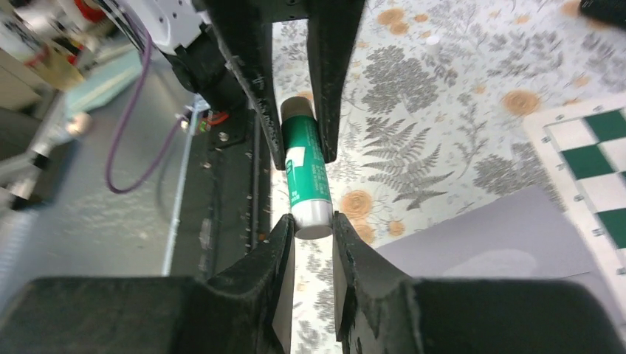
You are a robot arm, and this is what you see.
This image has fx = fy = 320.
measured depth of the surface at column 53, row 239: 54.8 cm.
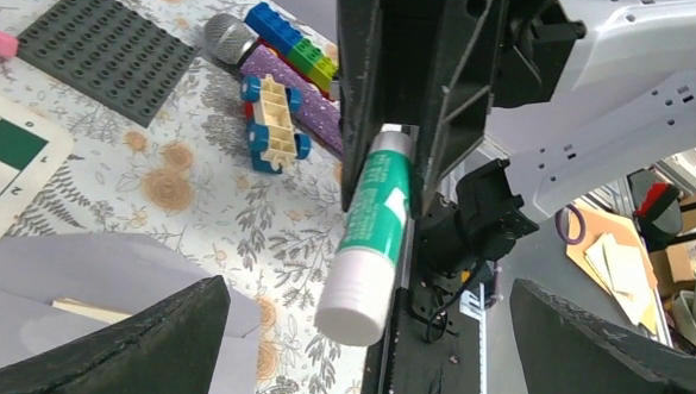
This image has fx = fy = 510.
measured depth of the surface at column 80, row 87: 47.8 cm.
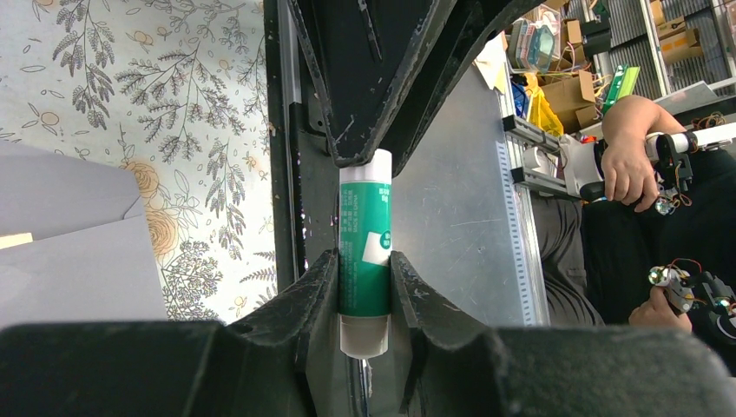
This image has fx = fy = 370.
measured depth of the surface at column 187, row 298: 29.1 cm.
